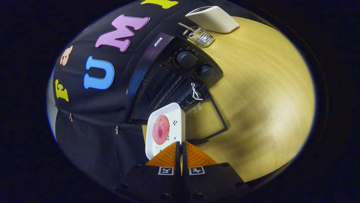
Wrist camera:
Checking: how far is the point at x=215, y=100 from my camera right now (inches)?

Approximately 10.2 in

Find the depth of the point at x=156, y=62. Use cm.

Approximately 14.5 cm

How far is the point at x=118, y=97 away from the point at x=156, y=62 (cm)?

Approximately 77.4 cm

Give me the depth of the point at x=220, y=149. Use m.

Approximately 0.210 m

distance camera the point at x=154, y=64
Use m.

Approximately 0.147 m

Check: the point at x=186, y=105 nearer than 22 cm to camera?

No

